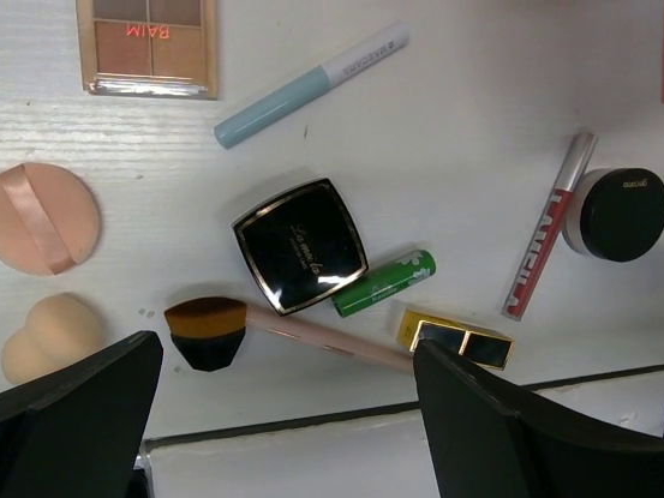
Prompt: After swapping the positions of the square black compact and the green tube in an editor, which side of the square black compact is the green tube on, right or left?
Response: Left.

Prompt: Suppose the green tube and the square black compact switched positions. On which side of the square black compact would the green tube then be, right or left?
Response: Left.

